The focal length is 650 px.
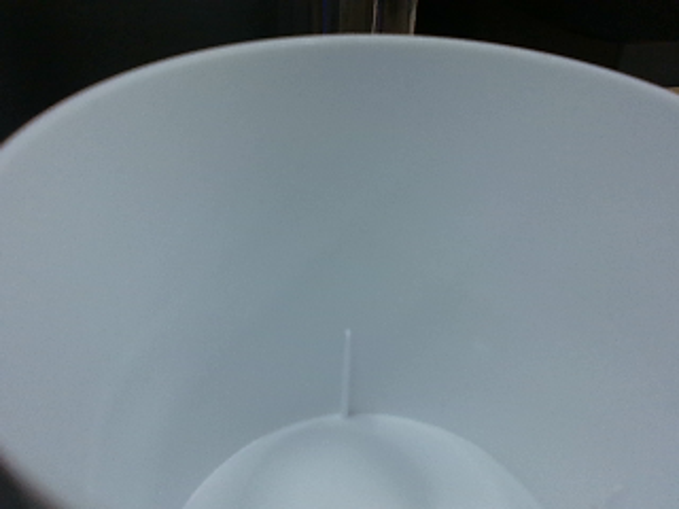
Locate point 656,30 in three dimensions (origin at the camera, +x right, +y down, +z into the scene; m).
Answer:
(0.146, -0.107, 0.312)

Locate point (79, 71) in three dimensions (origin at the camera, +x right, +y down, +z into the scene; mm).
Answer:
(-254, -171, 614)

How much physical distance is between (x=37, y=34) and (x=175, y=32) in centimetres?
12.0

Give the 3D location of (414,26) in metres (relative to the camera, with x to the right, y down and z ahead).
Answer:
(0.045, -0.160, 0.459)

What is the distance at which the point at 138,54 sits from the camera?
61.7 centimetres

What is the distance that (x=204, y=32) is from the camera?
0.618m

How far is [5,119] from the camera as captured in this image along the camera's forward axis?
622 millimetres

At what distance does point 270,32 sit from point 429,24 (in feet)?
0.754

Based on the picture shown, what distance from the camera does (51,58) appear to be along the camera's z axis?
60.2cm

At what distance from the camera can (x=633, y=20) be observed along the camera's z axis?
12.25 inches

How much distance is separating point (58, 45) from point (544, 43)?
1.454 ft

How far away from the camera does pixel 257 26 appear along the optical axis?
61.9 centimetres

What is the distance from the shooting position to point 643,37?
0.314 meters

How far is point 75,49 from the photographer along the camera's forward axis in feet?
1.980

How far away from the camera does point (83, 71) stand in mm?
615
